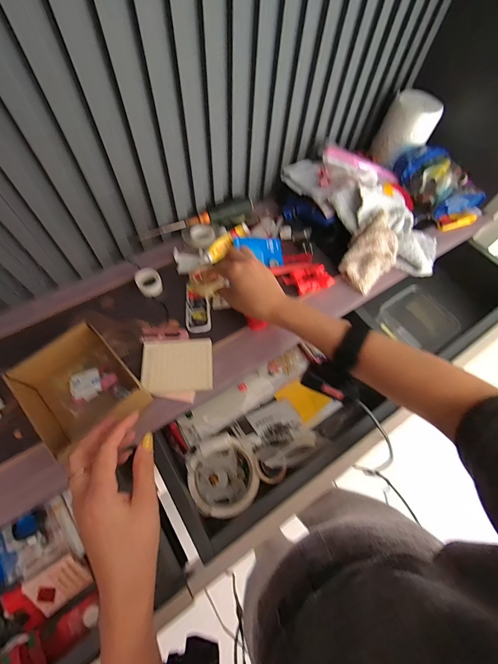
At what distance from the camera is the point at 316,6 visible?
37.7 cm

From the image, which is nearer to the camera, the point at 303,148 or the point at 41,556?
the point at 41,556

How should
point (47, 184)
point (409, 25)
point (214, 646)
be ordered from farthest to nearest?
point (47, 184)
point (409, 25)
point (214, 646)

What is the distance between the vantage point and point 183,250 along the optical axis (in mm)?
506

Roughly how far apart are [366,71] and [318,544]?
0.75 m

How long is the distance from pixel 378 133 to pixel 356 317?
0.40 meters

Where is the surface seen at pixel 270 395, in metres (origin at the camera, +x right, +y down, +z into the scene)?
(0.038, 0.112, 0.514)

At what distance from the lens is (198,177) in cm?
47.0

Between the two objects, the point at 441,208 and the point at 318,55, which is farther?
the point at 441,208

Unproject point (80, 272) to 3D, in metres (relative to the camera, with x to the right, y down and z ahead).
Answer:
(-0.731, -0.260, 1.259)

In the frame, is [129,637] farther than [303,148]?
No

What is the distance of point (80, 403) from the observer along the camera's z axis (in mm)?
376

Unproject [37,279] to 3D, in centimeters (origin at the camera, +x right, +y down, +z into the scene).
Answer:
(-89.1, -22.1, 122.1)

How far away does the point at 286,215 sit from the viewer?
552mm

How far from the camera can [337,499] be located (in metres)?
0.66

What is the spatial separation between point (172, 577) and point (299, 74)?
75.3 cm

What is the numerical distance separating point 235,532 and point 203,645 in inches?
6.07

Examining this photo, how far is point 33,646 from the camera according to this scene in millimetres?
340

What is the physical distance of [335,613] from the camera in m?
0.28

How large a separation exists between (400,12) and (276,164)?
0.891 ft

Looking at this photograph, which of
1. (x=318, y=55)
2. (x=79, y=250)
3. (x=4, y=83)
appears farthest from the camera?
(x=79, y=250)

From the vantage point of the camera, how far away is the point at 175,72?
34.3 cm

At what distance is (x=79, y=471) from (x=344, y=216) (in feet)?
1.68
